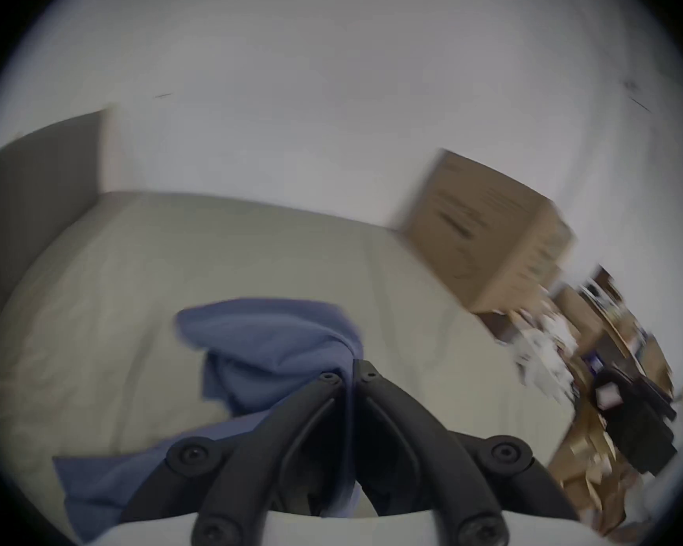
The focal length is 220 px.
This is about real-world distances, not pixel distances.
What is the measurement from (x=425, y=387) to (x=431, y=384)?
2.3cm

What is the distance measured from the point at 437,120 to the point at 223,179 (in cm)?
96.2

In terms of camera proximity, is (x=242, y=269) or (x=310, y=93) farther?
(x=310, y=93)

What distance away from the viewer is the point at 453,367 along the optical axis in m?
0.489

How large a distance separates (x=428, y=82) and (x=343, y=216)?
2.443 feet

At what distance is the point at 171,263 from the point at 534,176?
83.23 inches

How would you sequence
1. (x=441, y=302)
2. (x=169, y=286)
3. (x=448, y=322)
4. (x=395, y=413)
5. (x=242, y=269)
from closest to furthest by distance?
(x=395, y=413) < (x=169, y=286) < (x=242, y=269) < (x=448, y=322) < (x=441, y=302)

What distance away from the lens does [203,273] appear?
47.6 cm

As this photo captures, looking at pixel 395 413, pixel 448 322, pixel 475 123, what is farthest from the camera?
pixel 475 123

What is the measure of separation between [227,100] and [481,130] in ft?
3.916

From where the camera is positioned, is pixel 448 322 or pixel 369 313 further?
pixel 448 322

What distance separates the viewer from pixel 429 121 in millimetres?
808

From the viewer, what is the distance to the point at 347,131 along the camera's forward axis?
2.555 ft

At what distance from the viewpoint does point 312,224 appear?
0.881 metres

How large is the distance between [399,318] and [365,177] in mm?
646

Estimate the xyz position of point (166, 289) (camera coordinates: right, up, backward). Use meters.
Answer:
(-0.385, -0.036, -0.397)

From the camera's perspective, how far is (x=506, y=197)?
609 millimetres

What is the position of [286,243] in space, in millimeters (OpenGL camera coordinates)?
(-175, 93, -700)

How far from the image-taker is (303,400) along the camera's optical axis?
76 millimetres

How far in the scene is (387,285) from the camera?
69.4 centimetres

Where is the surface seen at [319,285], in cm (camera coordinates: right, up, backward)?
(-5.9, -3.3, -58.6)

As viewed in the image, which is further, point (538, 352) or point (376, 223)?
point (376, 223)

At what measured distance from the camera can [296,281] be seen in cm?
57.2
